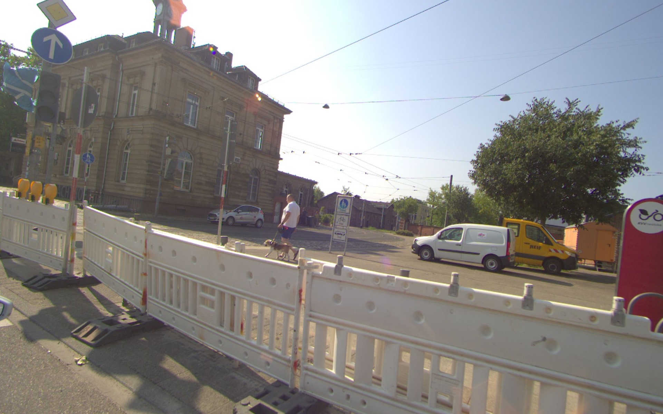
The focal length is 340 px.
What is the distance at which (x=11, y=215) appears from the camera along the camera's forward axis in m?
5.52

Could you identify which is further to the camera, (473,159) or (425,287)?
(473,159)

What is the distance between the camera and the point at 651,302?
174 inches

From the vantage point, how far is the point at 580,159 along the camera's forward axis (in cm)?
1573

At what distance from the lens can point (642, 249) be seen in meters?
4.50

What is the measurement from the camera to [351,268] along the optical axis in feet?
30.7

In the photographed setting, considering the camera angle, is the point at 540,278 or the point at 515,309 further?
the point at 540,278

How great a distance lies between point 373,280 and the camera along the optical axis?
7.77 m

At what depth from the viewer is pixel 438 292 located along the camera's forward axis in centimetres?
734

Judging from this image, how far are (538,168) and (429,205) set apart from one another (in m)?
45.7

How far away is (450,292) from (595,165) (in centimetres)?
1439

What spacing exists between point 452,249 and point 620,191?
10.8 metres

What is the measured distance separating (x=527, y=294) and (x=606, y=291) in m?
5.18

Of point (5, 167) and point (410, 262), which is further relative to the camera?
point (5, 167)

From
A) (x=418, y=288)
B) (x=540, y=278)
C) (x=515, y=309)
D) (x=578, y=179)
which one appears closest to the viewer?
(x=515, y=309)

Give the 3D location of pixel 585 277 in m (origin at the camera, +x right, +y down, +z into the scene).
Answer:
(11.42, 2.68, 15.44)

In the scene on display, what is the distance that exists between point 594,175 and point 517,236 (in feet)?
14.0

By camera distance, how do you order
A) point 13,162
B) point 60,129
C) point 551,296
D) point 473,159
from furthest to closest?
point 13,162 → point 60,129 → point 473,159 → point 551,296

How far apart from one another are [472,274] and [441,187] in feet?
177

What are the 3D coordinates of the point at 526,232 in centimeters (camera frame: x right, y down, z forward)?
(920, 71, 1619)

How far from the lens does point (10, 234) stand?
5594 mm

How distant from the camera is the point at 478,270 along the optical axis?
13462 mm

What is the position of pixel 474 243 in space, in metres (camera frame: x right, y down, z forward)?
(5.78, 1.06, 13.90)
